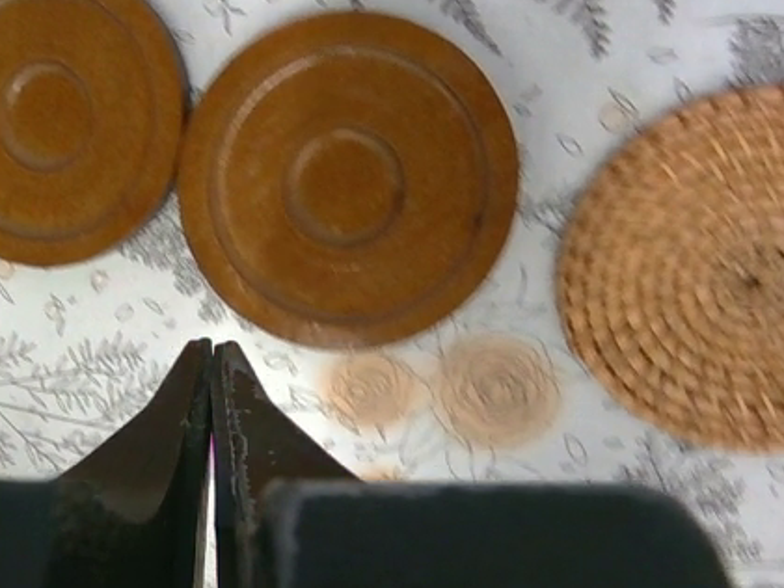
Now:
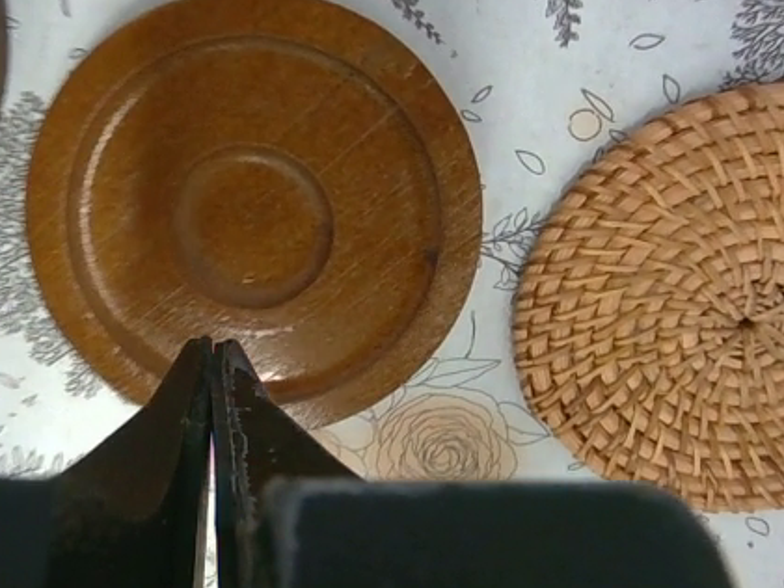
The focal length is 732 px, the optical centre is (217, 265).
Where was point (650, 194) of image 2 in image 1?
[667, 173]
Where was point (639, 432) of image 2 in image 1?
[663, 373]
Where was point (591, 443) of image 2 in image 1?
[621, 380]
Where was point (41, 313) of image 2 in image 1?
[186, 253]
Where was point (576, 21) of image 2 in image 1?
[605, 40]
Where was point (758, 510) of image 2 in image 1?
[776, 453]
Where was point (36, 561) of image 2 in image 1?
on the gripper
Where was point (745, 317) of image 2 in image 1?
[751, 275]
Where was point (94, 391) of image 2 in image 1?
[220, 318]
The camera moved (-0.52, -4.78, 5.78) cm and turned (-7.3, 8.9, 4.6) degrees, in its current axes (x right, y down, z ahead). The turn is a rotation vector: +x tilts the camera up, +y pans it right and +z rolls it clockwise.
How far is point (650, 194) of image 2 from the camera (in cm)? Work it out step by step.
Same point in image 1: (667, 173)
Lens distortion: small
Without the rotation = (667, 173) rotated by (7.3, -8.9, -4.6) degrees = (521, 57)
Shift in y = 57 − 194 = -137 px
Pixels from centre = 57 − 265 = -208 px
Depth = (focal length × move down − pixels from centre × move ahead) ÷ shift = (732 × (-4.78) − (-208) × 5.78) ÷ (-137) = (-3498.96 − (-1202.24)) ÷ (-137) = -2296.72 ÷ (-137) = 16.8 cm
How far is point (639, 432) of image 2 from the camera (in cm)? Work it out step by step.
Same point in image 1: (663, 373)
Lens distortion: small
Without the rotation = (663, 373) rotated by (7.3, -8.9, -4.6) degrees = (520, 246)
Shift in y = 246 − 432 = -186 px
Pixels from centre = 246 − 265 = -19 px
Depth = (focal length × move down − pixels from centre × move ahead) ÷ shift = (732 × (-4.78) − (-19) × 5.78) ÷ (-186) = (-3498.96 − (-109.82)) ÷ (-186) = -3389.14 ÷ (-186) = 18.2 cm
